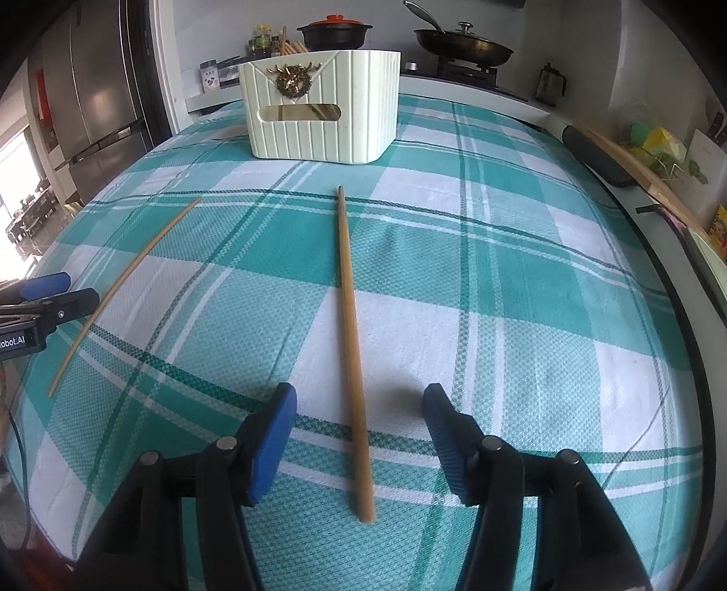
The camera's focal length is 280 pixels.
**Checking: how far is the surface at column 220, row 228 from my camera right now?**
Close to 7.8 inches.

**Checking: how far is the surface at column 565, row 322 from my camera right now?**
Close to 5.7 inches.

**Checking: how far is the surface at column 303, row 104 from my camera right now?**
Close to 8.4 inches.

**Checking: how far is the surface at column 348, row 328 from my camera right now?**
Close to 5.6 inches.

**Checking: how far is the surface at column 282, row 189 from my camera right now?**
Close to 9.1 inches.

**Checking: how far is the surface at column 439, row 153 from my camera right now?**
Close to 11.2 inches.

